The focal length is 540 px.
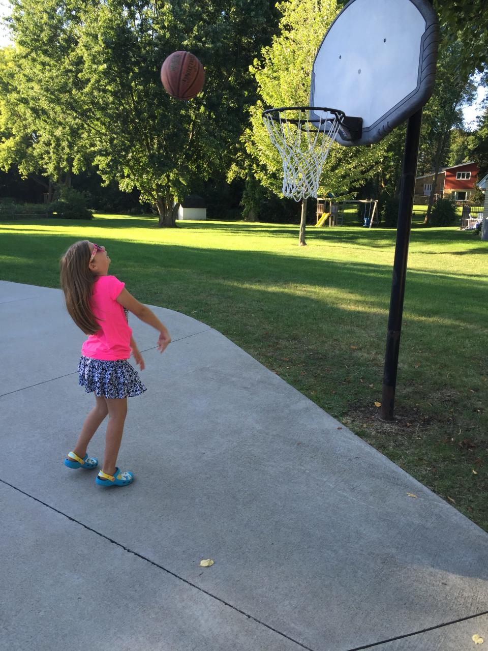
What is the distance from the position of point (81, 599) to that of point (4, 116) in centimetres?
4689

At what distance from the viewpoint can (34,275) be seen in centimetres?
1067

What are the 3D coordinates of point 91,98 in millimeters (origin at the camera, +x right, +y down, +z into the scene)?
(-8225, -12221, 28969)

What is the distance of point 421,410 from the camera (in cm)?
486

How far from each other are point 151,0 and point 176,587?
29914 millimetres

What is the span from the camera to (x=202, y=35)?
84.3ft

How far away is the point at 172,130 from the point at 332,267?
18.5 m

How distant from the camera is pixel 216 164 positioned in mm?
31328

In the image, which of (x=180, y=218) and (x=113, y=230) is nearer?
(x=113, y=230)

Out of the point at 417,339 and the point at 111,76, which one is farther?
the point at 111,76

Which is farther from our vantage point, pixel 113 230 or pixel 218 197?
pixel 218 197

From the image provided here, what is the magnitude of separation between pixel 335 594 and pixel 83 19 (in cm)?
3195

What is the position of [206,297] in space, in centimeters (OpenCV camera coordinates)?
(-65, -49, 927)

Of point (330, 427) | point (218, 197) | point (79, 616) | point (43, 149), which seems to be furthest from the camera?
point (218, 197)

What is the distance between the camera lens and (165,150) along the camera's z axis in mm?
29219

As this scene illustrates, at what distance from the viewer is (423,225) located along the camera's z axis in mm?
37312

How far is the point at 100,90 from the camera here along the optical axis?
28.2 metres

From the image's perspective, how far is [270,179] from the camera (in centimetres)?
2084

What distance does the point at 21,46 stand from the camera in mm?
29906

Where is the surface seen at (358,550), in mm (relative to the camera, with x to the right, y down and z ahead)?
(621, 1218, 2914)

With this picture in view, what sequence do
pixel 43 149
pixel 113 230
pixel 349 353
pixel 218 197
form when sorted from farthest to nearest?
pixel 218 197 > pixel 43 149 > pixel 113 230 > pixel 349 353

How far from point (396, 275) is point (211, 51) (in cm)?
2494

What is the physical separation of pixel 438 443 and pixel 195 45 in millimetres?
26116
